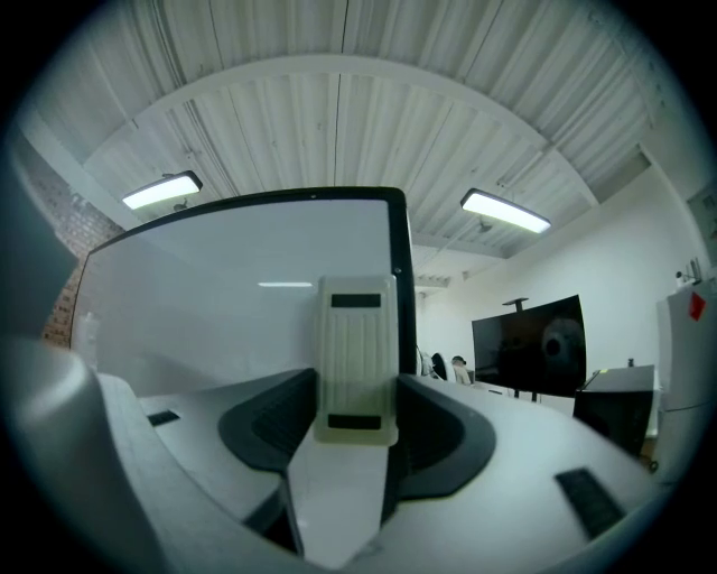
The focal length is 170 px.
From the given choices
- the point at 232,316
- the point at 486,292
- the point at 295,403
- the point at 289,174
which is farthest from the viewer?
the point at 486,292

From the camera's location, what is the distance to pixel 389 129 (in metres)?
1.005

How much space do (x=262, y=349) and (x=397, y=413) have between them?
120mm

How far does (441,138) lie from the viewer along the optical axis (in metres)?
1.014

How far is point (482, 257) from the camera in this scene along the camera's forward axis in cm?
252.9

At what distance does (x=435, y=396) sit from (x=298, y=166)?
178.1 centimetres

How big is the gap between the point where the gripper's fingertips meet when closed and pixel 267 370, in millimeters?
79

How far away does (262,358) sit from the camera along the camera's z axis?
0.132m

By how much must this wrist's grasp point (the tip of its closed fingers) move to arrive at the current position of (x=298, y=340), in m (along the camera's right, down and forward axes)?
(-0.042, -0.004, 0.030)

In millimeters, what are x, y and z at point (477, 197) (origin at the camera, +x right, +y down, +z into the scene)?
(946, -659, 1071)

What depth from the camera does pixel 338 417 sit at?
0.094m

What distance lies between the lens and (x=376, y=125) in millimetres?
977

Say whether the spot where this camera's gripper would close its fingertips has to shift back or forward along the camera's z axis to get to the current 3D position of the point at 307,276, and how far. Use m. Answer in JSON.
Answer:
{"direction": "forward", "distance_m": 0.051}

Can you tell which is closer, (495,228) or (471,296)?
(495,228)

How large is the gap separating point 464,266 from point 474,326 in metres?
1.752

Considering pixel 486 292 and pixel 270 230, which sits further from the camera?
pixel 486 292

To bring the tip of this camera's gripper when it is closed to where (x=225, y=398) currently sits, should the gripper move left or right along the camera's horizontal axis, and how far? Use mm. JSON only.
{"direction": "left", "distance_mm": 49}

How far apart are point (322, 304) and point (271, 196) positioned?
177 millimetres

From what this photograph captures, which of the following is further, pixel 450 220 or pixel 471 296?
pixel 471 296

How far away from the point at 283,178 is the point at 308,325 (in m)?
1.818

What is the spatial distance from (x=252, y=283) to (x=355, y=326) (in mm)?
124

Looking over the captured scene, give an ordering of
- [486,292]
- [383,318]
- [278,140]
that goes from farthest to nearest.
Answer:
1. [486,292]
2. [278,140]
3. [383,318]

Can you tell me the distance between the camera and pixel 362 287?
4.34 inches

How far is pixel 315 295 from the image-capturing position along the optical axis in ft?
0.483

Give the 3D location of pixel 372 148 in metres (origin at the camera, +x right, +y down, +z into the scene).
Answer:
(0.133, -1.101, 1.176)

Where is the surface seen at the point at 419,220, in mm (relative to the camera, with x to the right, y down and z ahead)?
(820, -807, 2050)

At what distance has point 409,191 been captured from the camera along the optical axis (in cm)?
160.7
